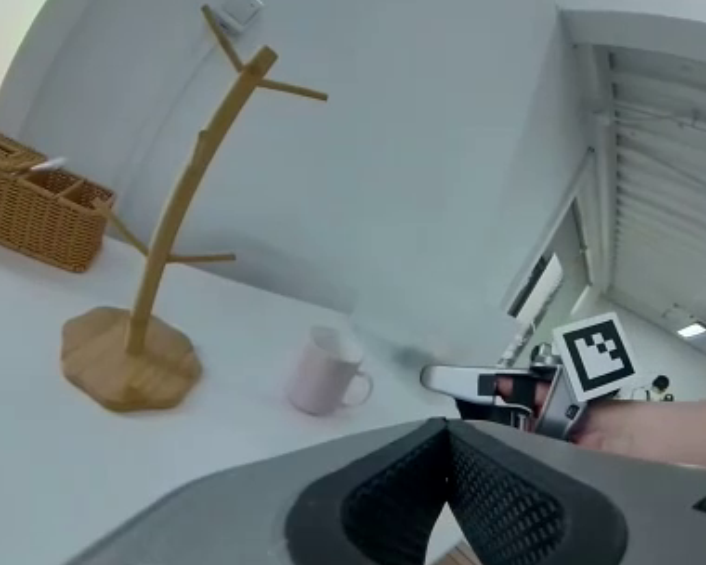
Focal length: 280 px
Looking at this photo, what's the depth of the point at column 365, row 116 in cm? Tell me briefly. 74.3 centimetres, roughly.
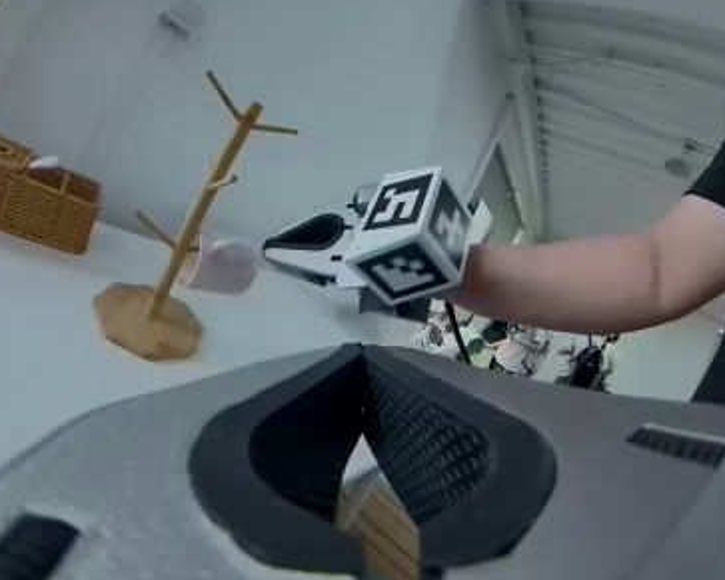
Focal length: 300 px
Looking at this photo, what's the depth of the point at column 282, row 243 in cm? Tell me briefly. 30.0 centimetres, roughly.
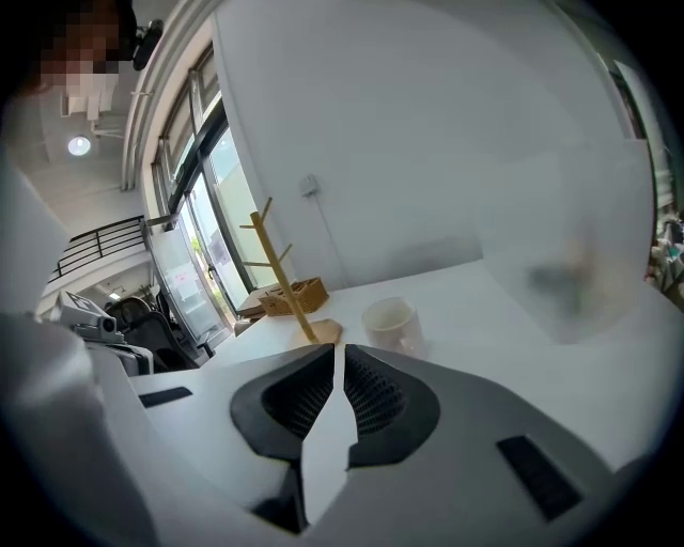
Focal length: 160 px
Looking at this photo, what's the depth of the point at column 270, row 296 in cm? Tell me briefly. 63.1 centimetres, roughly.
